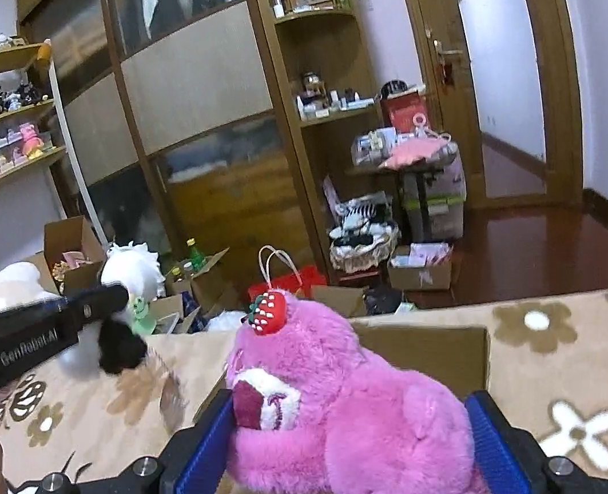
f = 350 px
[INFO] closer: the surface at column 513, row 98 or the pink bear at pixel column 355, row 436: the pink bear at pixel column 355, row 436
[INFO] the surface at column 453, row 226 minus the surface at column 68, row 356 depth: 5 ft
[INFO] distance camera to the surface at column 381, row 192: 5 ft
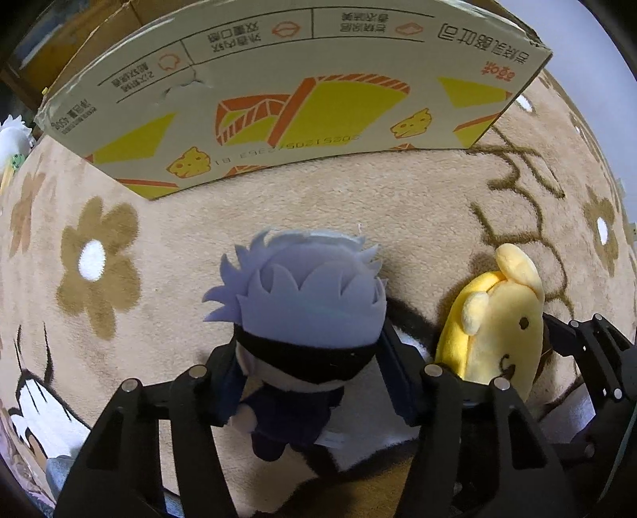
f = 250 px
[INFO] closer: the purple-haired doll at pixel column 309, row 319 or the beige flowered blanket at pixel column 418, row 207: the purple-haired doll
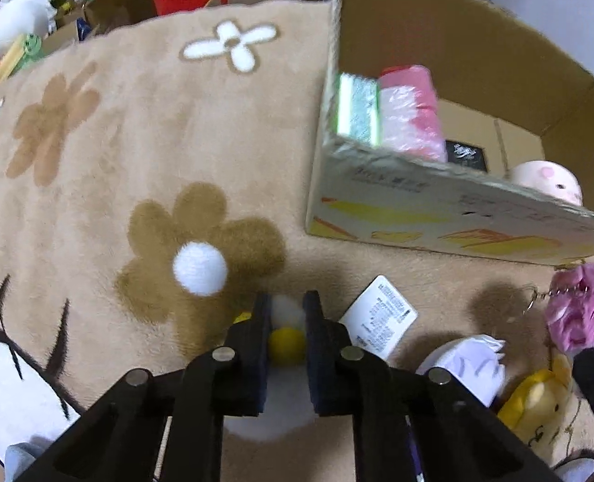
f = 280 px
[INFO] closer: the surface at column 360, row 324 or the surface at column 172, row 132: the surface at column 360, row 324
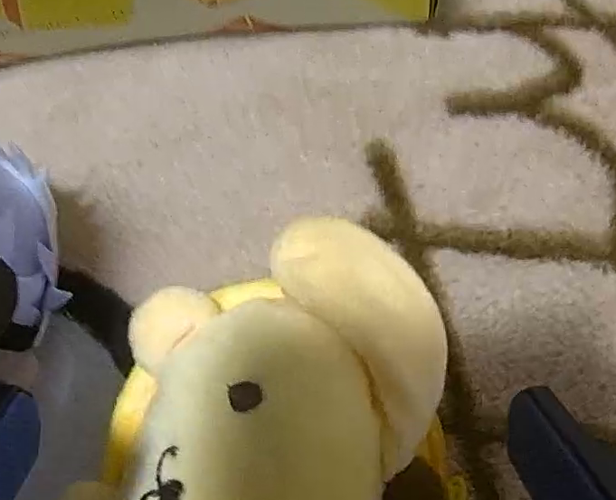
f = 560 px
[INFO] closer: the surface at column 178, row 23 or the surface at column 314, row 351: the surface at column 314, row 351
